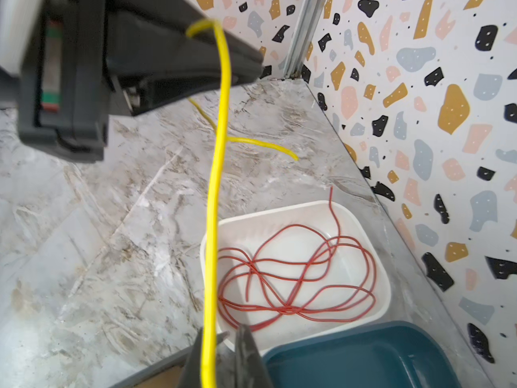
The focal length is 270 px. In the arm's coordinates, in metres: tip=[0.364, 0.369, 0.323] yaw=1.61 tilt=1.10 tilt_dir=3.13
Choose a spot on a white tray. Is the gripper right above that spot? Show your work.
White tray: at (244, 230)
Spot straight below the gripper: (196, 380)
Gap right in the image ≈ 0.063 m
Gap up in the image ≈ 0.175 m
Image right, in the arm's axes = (cos(yaw), sin(yaw)) = (cos(1.61), sin(1.61)) = (-0.039, 0.999)
Image up, in the arm's axes = (-sin(yaw), cos(yaw)) = (-0.999, -0.039)
Move = gap right · image right + gap up · image up = 0.063 · (-0.039, 0.999) + 0.175 · (-0.999, -0.039) = (-0.177, 0.056) m
Target = tip + move = (0.364, 0.369) + (-0.177, 0.056) = (0.187, 0.425) m
Length of the move = √((-0.177)² + 0.056²) = 0.186 m
Lined up (within 0.02 m)? 0.186 ≥ 0.02, so no
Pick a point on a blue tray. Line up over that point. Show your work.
Blue tray: at (370, 376)
Spot straight below the gripper: (196, 380)
Gap right in the image ≈ 0.227 m
Gap up in the image ≈ 0.002 m
Image right, in the arm's axes = (cos(yaw), sin(yaw)) = (cos(1.61), sin(1.61)) = (-0.039, 0.999)
Image up, in the arm's axes = (-sin(yaw), cos(yaw)) = (-0.999, -0.039)
Move = gap right · image right + gap up · image up = 0.227 · (-0.039, 0.999) + 0.002 · (-0.999, -0.039) = (-0.011, 0.227) m
Target = tip + move = (0.364, 0.369) + (-0.011, 0.227) = (0.353, 0.596) m
Length of the move = √((-0.011)² + 0.227²) = 0.227 m
Already lined up (within 0.02 m)? 0.227 ≥ 0.02, so no
